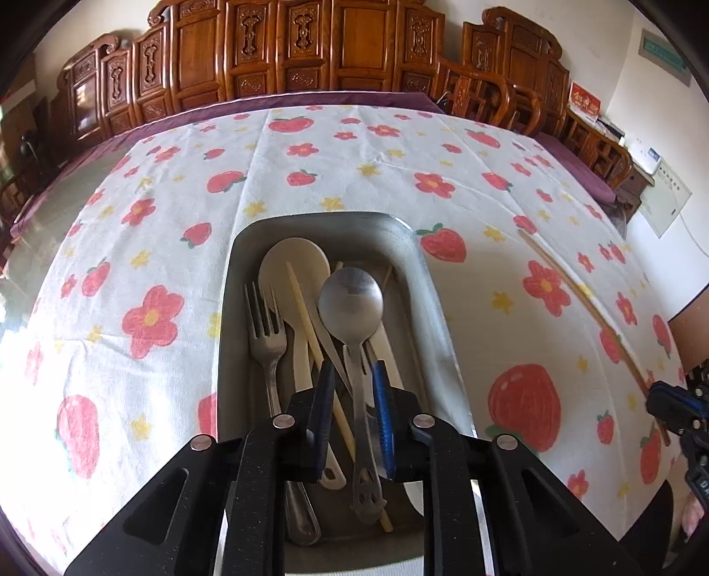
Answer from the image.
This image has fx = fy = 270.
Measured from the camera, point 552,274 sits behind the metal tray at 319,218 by 65 millimeters.
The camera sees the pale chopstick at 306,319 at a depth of 176 millimeters.
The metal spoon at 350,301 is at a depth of 175 millimeters.
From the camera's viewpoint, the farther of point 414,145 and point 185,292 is point 414,145.
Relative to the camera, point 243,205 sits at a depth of 263 millimeters.
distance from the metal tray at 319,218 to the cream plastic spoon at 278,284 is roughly 55 millimeters
